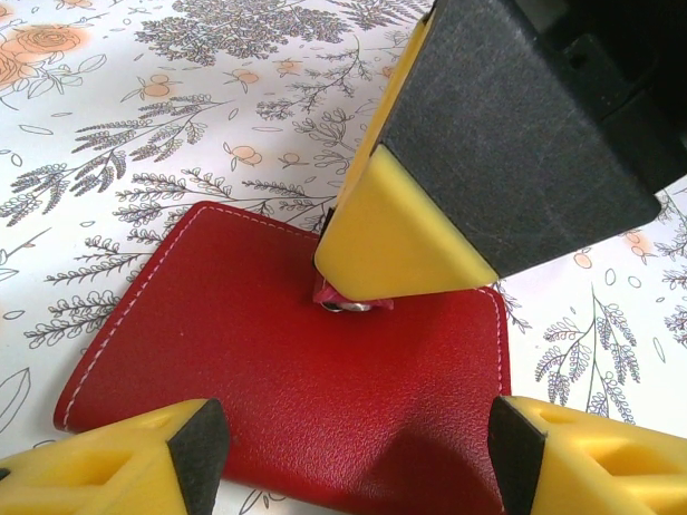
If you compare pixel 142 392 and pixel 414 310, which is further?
pixel 414 310

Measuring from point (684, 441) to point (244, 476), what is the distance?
0.272 feet

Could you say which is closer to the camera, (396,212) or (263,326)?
(396,212)

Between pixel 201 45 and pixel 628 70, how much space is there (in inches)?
9.00

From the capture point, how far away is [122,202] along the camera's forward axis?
15.5 cm

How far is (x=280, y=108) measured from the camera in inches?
8.53

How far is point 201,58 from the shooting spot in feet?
0.770

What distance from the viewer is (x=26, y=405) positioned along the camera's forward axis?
106 mm

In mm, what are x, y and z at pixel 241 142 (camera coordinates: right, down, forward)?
(-45, -51, 192)

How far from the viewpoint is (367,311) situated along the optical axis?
12.5 centimetres

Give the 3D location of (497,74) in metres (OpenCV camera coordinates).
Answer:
(0.027, -0.032, 0.074)

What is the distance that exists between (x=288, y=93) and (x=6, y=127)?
0.405 feet

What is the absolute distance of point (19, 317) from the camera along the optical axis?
12.0cm

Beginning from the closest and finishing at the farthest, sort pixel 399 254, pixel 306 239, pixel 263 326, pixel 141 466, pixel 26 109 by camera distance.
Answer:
pixel 141 466 → pixel 399 254 → pixel 263 326 → pixel 306 239 → pixel 26 109

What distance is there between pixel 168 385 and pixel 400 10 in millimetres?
349

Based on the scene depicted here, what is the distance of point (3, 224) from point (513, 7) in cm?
15.6

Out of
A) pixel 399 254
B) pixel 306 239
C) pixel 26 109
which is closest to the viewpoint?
pixel 399 254

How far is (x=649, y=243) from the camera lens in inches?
7.90

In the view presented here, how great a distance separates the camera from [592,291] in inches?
6.74

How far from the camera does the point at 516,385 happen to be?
0.136 metres

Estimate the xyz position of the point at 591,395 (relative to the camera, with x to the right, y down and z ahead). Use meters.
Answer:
(0.080, 0.045, 0.138)

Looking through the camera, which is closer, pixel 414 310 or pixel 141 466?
pixel 141 466

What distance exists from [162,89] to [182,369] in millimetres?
157
